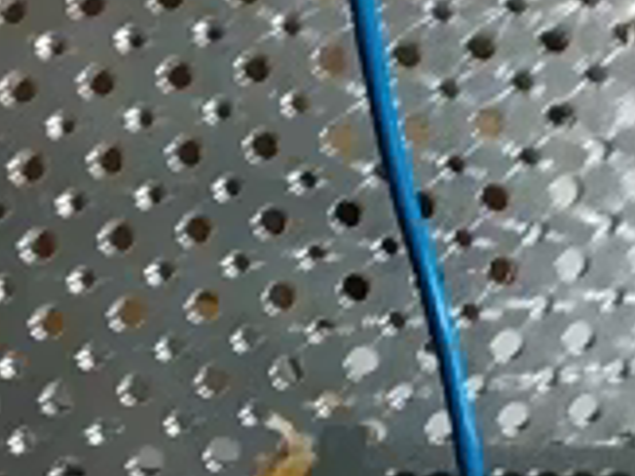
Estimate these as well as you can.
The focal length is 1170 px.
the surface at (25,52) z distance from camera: 13 inches
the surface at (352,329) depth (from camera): 12 inches
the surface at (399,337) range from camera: 12 inches
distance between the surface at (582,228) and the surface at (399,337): 2 inches
